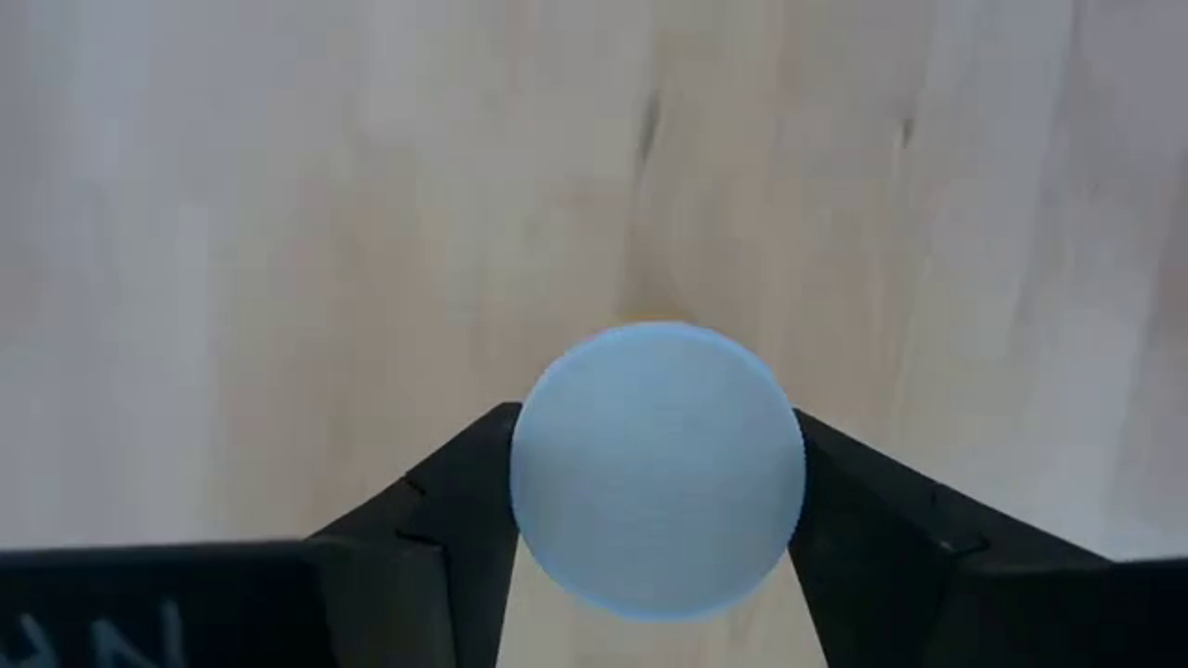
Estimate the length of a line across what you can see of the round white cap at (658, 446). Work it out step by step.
Real size ~ 4.4 cm
Edges: (658, 323), (658, 618)
Size in pixels = 618 - 323 = 295 px
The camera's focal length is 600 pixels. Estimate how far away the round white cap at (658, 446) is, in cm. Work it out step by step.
Distance = focal length * real size / size in pixels = 600 * 4.4 / 295 = 8.9 cm
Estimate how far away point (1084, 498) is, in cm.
22.1
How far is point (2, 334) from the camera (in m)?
0.208
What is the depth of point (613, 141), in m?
0.205
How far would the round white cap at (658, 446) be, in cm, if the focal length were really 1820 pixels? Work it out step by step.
Distance = focal length * real size / size in pixels = 1820 * 4.4 / 295 = 27.1 cm
